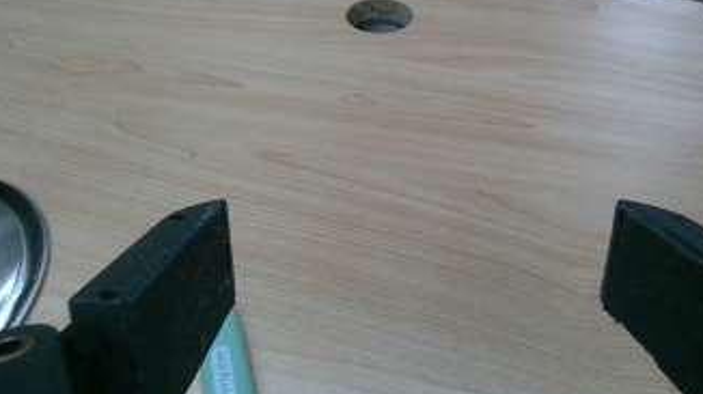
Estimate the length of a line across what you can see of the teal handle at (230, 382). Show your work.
True size ~ 1.7 cm
Endpoints: (204, 386), (253, 379)
Size in the image = sqrt((253 - 204)**2 + (386 - 379)**2) = 49 px
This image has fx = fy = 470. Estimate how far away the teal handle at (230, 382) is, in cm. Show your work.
Distance = focal length * true size / size in the image = 470 * 1.7 / 49 = 16.3 cm
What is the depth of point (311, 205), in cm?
23.1
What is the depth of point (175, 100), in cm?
28.3
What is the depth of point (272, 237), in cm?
21.9
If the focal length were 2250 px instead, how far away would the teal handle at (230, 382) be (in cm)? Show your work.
Distance = focal length * true size / size in the image = 2250 * 1.7 / 49 = 78.1 cm
